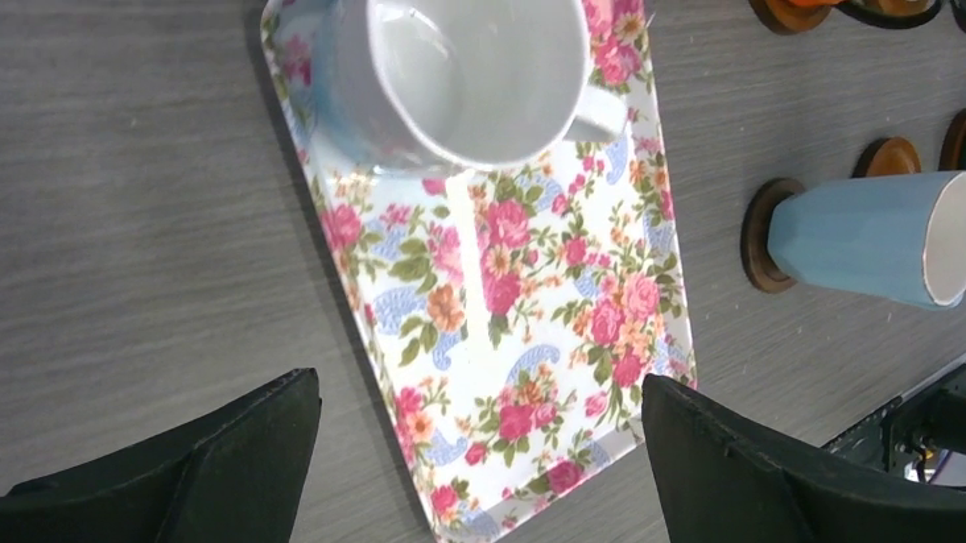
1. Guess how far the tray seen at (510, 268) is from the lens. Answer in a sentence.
The depth is 32.1 cm.
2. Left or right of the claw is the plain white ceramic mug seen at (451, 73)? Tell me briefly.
Left, as far as I can tell.
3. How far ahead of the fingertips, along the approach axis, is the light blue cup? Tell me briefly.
Estimated 18.5 cm.
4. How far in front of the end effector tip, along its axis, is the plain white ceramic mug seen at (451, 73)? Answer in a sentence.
It's 19.4 cm.
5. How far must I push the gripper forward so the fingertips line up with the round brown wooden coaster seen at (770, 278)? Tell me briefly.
About 22.4 cm.
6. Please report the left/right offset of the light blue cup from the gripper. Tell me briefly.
Something like 24.5 cm right.
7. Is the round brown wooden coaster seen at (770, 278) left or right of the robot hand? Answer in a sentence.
I'd say right.
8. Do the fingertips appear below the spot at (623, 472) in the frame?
No.
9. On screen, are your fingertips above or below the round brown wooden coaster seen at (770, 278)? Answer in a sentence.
In the image, the fingertips are below the round brown wooden coaster seen at (770, 278).
